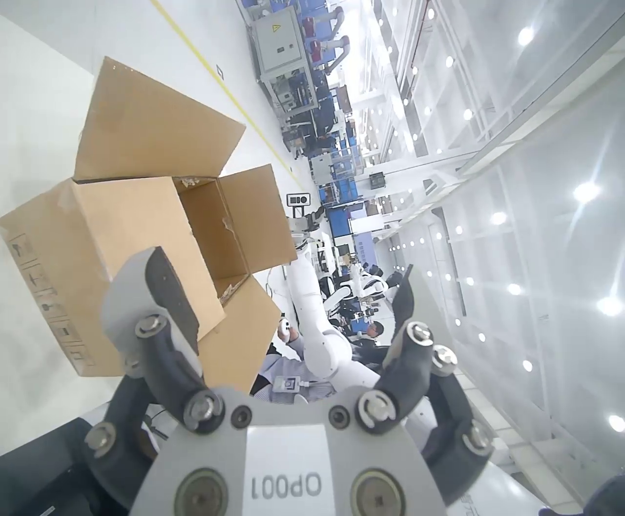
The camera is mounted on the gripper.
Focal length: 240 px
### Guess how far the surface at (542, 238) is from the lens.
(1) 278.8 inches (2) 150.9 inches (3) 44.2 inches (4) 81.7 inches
(2)

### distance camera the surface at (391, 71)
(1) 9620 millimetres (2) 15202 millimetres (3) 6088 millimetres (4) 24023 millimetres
(3)

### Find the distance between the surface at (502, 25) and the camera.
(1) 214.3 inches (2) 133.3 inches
(2)

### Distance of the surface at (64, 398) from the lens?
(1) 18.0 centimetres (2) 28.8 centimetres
(2)

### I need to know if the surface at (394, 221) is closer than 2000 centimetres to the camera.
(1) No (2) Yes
(2)

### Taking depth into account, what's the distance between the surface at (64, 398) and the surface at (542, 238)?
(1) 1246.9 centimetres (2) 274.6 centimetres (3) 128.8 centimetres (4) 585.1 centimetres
(4)

